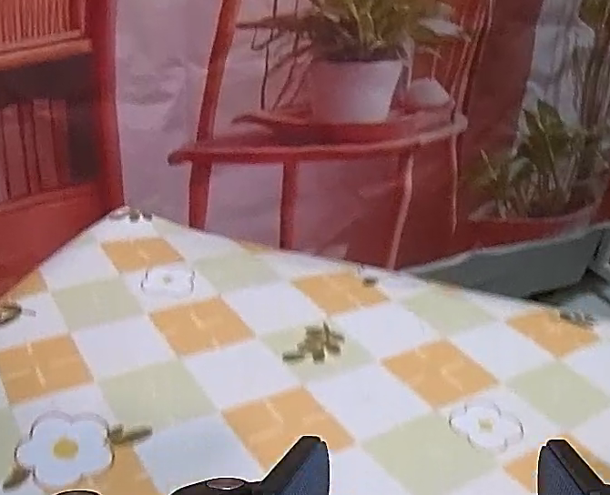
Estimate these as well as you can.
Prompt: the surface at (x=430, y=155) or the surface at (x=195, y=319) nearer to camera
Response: surface at (x=195, y=319)

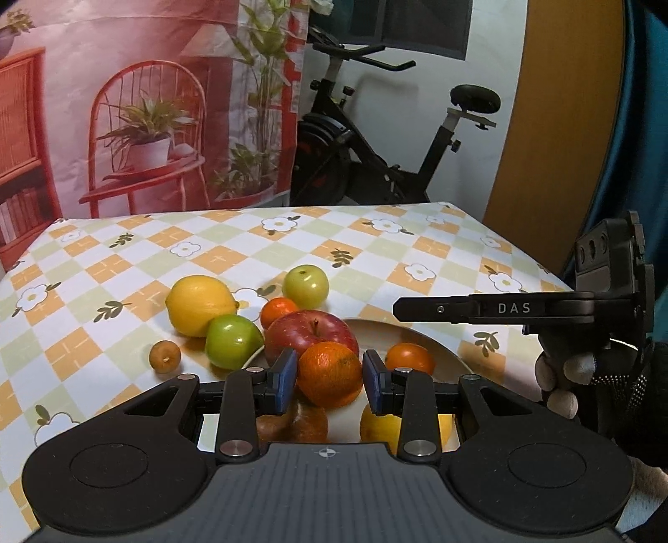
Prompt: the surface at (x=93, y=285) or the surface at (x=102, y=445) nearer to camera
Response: surface at (x=102, y=445)

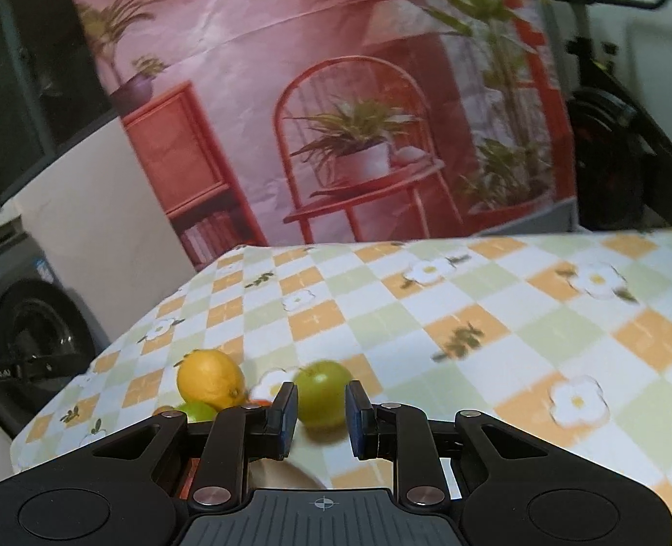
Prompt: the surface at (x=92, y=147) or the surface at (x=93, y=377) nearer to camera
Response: surface at (x=93, y=377)

